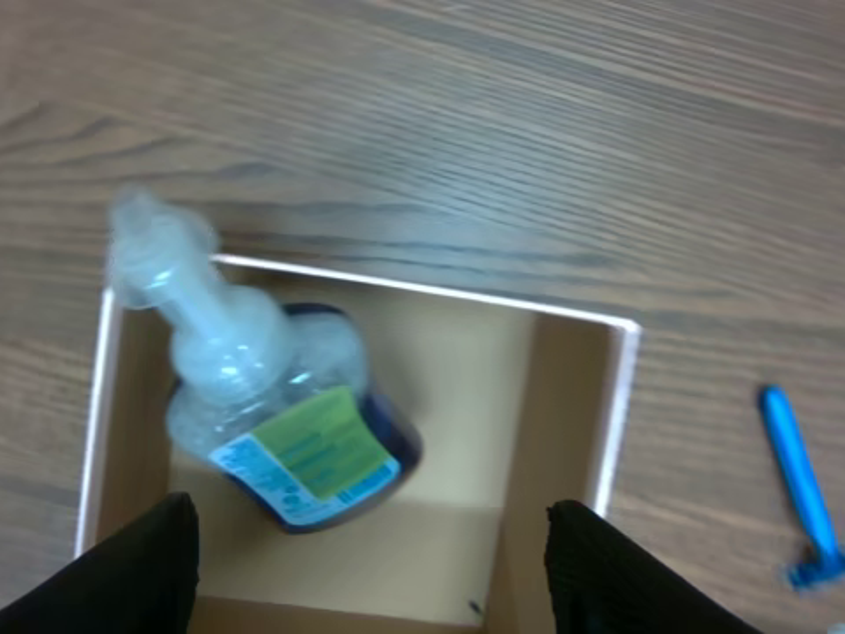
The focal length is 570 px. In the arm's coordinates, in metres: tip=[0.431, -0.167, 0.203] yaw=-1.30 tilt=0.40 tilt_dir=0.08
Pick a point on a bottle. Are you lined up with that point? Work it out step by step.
Bottle: pixel (277, 412)
Where the gripper would land: (351, 393)
Gap right in the picture: about -0.027 m
Gap up in the picture: about -0.007 m
Picture right, in the arm's axes = (cos(yaw), sin(yaw)) = (cos(-1.30), sin(-1.30)) = (0.267, -0.964)
Picture up, in the arm's axes = (-sin(yaw), cos(yaw)) = (0.964, 0.267)
Move = gap right * picture right + gap up * picture up = -0.027 * (0.267, -0.964) + (-0.007) * (0.964, 0.267) = (-0.014, 0.024) m
Target = tip + move = (0.431, -0.167) + (-0.014, 0.024) = (0.417, -0.143) m
Distance to move = sqrt((-0.014)^2 + 0.024^2) = 0.028 m
Lined up (within 0.02 m)? 0.028 >= 0.02, so no
